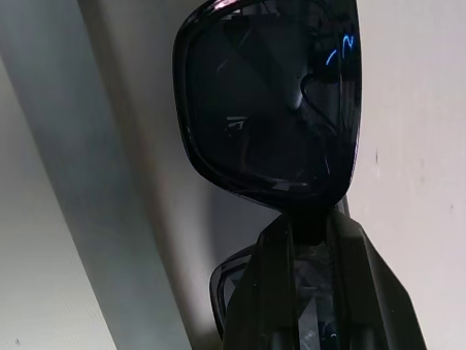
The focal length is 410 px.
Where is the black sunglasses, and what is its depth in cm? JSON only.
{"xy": [270, 93], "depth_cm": 11.5}
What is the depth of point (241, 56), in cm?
11.4
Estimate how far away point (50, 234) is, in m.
0.136
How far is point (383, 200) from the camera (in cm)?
22.6
